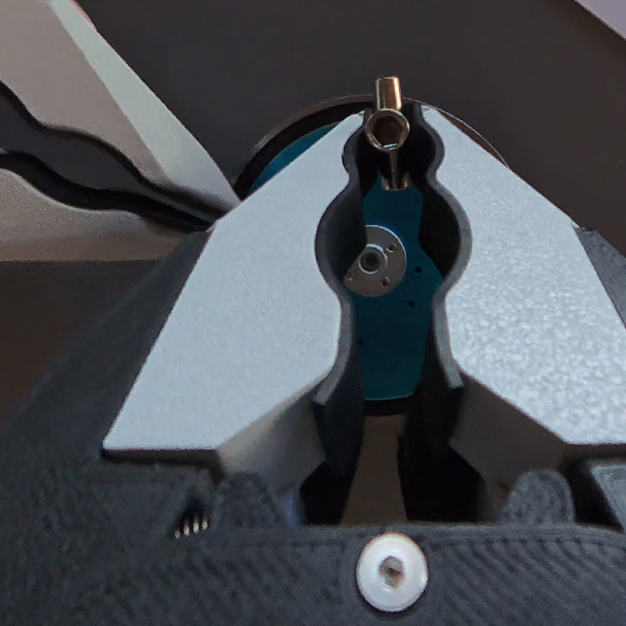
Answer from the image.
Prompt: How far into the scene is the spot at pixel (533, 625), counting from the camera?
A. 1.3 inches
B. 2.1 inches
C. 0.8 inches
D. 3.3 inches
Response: B. 2.1 inches

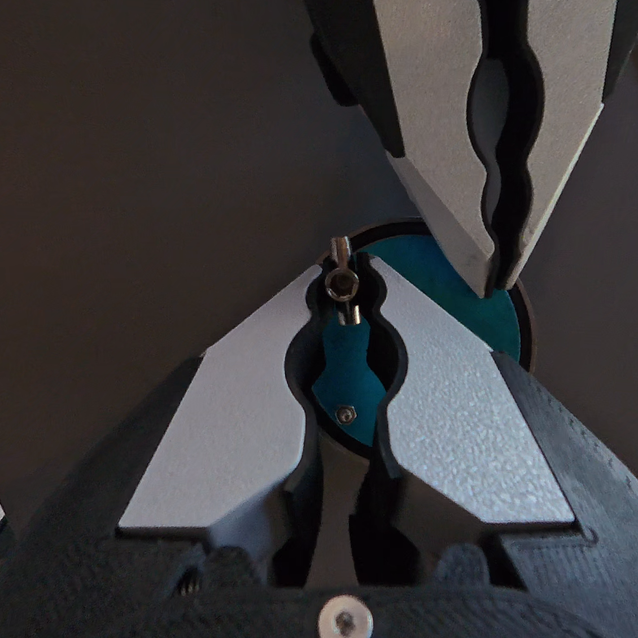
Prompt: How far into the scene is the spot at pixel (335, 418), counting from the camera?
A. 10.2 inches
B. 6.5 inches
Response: B. 6.5 inches

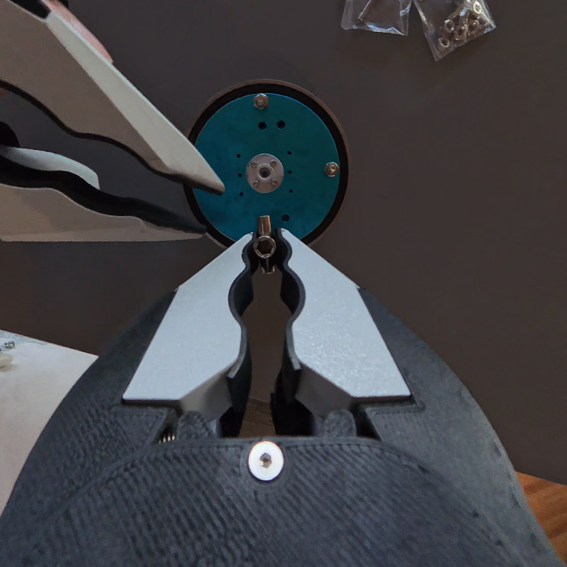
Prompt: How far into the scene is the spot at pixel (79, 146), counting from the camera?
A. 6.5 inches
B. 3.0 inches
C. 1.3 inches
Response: A. 6.5 inches

